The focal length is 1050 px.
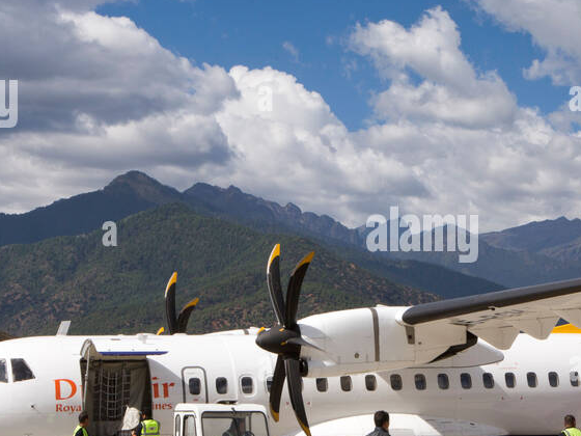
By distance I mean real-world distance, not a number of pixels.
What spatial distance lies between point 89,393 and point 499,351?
9.04 m

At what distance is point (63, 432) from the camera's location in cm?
2158

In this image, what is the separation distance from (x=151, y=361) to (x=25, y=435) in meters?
2.80

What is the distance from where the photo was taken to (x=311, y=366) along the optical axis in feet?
70.6

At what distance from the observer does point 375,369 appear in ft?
71.1

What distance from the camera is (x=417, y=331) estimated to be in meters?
21.8

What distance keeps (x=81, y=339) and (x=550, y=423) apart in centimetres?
1076

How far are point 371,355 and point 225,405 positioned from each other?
11.7 feet

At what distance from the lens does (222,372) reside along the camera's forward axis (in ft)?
74.0

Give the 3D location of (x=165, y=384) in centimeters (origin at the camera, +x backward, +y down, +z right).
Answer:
(-2212, 345, -256)

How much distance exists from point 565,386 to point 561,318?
8.66 feet

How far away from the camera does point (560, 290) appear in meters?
19.8

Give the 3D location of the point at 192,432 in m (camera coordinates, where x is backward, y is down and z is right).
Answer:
(-18.99, 3.83, -1.74)

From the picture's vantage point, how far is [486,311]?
2125cm

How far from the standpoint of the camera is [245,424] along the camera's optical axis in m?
18.8

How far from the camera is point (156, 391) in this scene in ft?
72.2

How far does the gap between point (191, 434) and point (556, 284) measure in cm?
751

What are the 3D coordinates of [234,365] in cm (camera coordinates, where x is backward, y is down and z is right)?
(-2265, 316, -117)
